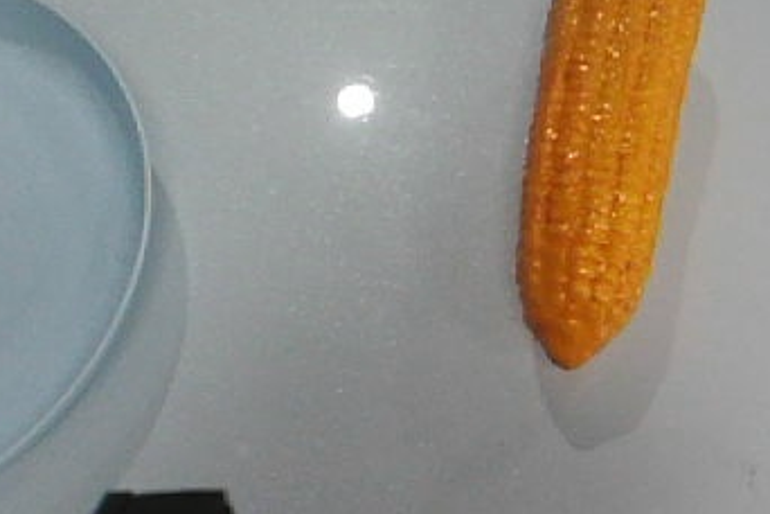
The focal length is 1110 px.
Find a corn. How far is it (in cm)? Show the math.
Pixel: (627, 10)
Edges: (532, 133), (671, 161)
Apparent span = √((671 − 532)² + (161 − 133)²) = 142 px
Real span ≈ 4.1 cm
Distance from the camera = focal length × real span / apparent span = 1110 × 4.1 / 142 = 32.0 cm
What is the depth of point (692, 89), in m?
0.362
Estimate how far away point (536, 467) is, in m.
0.314
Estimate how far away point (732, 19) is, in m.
0.372
